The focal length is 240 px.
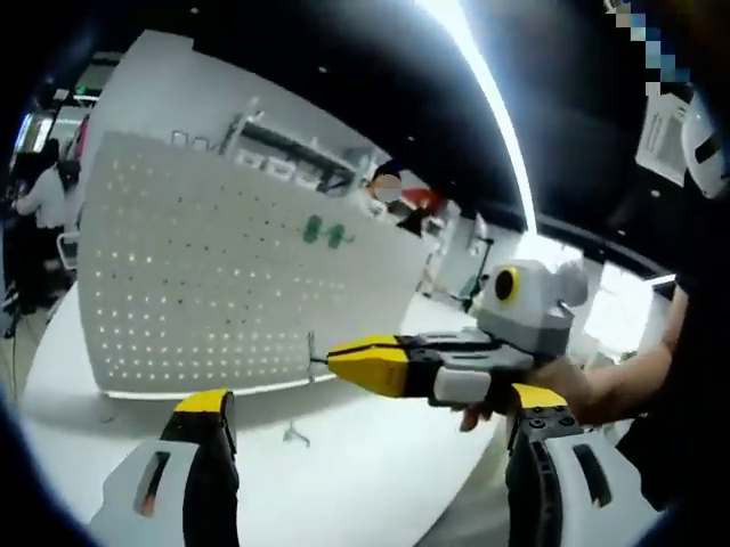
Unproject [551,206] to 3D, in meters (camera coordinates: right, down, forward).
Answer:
(3.266, -1.293, 3.282)

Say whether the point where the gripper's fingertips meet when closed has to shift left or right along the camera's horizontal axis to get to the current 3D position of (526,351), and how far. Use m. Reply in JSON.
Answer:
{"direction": "right", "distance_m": 0.108}

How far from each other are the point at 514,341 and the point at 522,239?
18.066ft

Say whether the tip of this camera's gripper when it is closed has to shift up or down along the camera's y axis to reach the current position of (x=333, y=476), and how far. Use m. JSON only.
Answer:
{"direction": "down", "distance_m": 0.240}

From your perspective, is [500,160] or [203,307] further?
[500,160]

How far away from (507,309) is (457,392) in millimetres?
73

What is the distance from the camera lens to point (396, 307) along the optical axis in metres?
0.619

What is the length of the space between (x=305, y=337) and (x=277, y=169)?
2.078 m

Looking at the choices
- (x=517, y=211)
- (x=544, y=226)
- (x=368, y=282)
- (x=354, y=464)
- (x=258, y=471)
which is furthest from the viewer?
(x=517, y=211)

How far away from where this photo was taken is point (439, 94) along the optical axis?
2035 millimetres

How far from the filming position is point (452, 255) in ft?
16.857

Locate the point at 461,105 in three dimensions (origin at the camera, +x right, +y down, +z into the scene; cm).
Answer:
(106.5, -200.0, 210.9)

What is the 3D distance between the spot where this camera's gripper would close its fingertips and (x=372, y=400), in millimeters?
429

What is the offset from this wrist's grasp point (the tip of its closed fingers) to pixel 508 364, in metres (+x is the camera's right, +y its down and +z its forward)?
(0.089, 0.002, 0.001)

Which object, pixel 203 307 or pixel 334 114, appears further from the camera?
pixel 334 114

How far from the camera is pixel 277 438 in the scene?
0.304 m

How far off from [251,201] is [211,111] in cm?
264.0

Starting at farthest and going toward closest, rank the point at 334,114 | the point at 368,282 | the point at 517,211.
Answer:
the point at 517,211, the point at 334,114, the point at 368,282

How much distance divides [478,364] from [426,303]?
1.761m

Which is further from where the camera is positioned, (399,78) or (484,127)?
(484,127)

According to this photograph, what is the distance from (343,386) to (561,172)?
3.638m

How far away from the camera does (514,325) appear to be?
144 millimetres

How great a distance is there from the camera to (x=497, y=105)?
4.960 feet

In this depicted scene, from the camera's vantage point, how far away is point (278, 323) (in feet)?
1.249

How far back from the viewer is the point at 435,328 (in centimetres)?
122.7

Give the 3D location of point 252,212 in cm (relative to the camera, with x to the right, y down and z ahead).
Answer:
(-15.4, -8.8, 28.7)

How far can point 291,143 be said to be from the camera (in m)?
2.084
